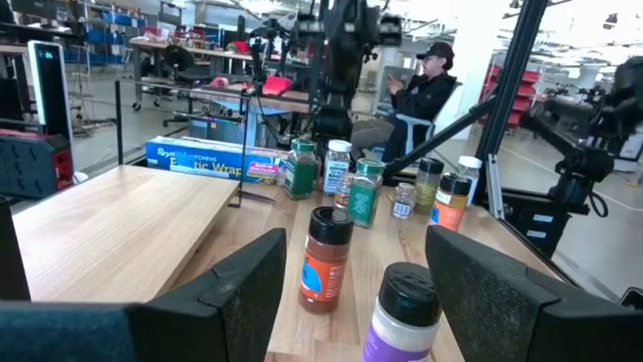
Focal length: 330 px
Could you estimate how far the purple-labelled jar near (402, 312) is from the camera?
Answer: 21 cm.
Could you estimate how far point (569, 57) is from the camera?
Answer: 381 cm.
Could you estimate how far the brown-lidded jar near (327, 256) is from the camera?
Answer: 32 cm.
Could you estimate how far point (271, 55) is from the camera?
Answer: 267 cm.
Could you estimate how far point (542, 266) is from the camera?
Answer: 50 cm.
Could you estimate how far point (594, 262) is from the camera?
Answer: 217 cm.
